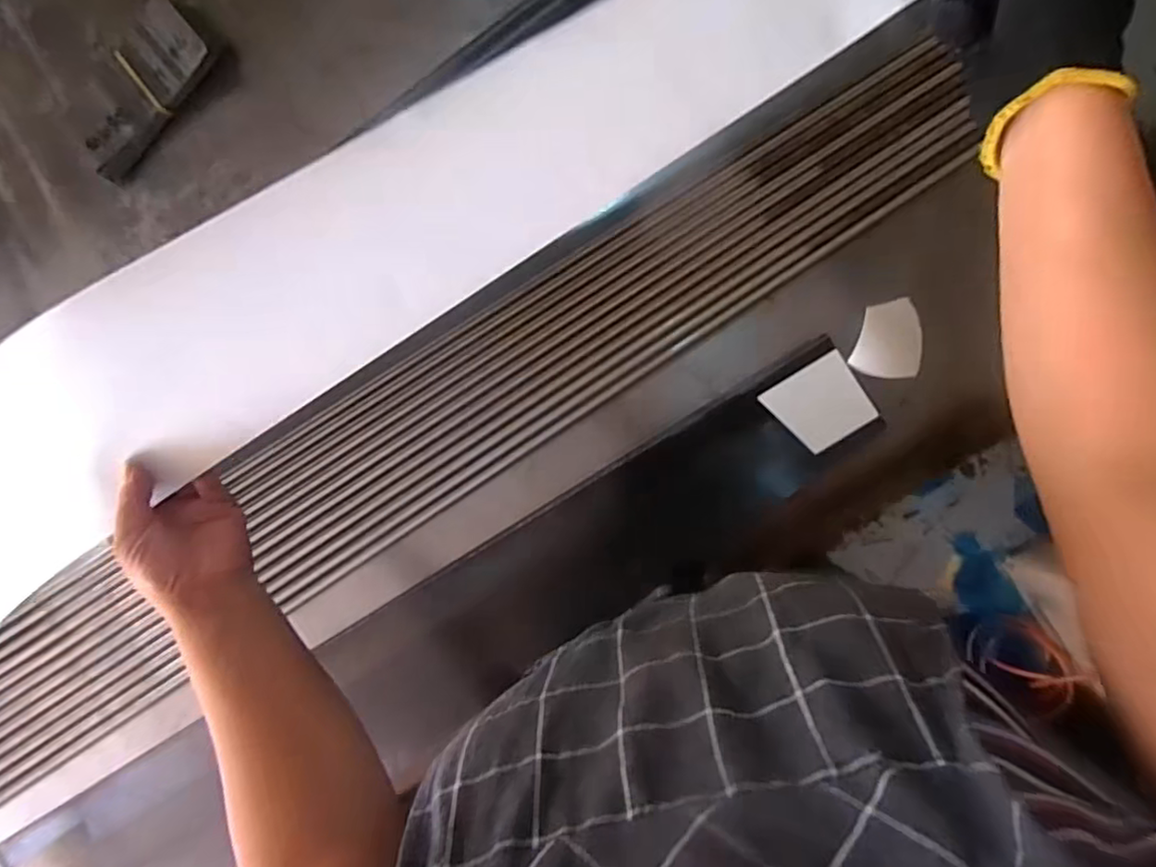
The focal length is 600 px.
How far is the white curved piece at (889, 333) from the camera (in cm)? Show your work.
Edges: (899, 297), (899, 379)
Actual size ~ 6.8 cm
Apparent size = 379 - 297 = 82 px
Distance = focal length * actual size / apparent size = 600 * 6.8 / 82 = 49.8 cm
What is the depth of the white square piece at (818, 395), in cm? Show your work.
Edges: (780, 423), (855, 376)
Actual size ~ 7.4 cm
Apparent size = sqrt((855 - 780)**2 + (423 - 376)**2) = 89 px
Distance = focal length * actual size / apparent size = 600 * 7.4 / 89 = 49.9 cm
